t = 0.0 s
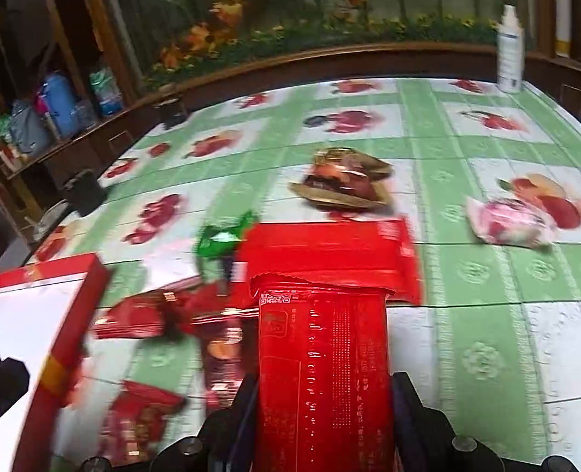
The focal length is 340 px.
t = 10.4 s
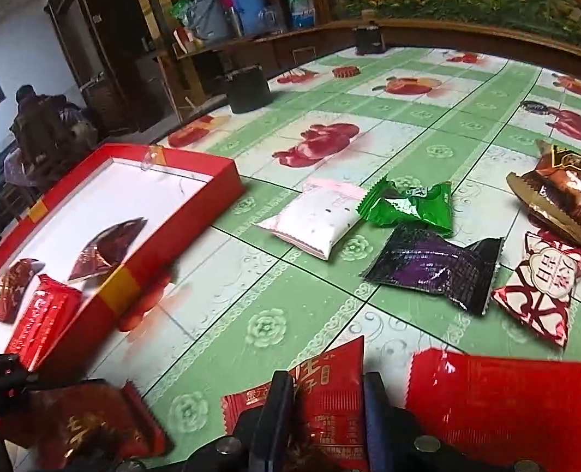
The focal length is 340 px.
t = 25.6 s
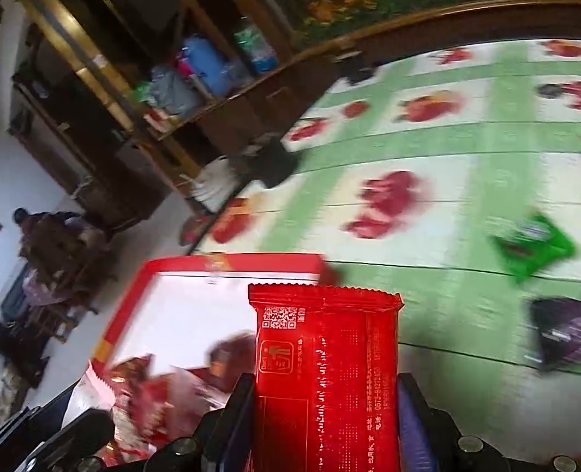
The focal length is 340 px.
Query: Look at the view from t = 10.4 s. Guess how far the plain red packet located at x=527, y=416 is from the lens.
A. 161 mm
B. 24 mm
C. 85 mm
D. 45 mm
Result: C.
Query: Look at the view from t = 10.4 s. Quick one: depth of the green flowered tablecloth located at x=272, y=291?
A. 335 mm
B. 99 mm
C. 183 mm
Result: C.
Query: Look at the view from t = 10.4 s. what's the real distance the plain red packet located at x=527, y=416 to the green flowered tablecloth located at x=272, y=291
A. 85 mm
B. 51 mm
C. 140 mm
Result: C.
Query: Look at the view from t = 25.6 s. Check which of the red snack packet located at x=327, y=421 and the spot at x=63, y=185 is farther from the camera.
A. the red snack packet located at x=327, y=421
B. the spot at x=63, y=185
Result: B.
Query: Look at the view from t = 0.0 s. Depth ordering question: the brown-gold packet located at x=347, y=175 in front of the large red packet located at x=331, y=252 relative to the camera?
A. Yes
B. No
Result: B.
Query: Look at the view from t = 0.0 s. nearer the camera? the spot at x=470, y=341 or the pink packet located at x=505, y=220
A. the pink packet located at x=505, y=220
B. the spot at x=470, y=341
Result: B.
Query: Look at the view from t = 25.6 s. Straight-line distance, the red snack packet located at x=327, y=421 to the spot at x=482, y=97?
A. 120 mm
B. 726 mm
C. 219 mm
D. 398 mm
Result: D.
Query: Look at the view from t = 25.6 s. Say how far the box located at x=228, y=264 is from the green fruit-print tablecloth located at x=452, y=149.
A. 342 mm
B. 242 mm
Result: B.
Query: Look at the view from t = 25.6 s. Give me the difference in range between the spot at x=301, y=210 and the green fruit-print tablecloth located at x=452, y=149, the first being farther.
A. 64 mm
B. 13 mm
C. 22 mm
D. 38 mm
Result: A.
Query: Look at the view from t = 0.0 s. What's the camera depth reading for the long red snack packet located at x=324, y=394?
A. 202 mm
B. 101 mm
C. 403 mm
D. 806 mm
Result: B.
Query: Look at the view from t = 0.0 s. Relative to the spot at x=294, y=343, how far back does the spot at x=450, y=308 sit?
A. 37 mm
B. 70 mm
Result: B.
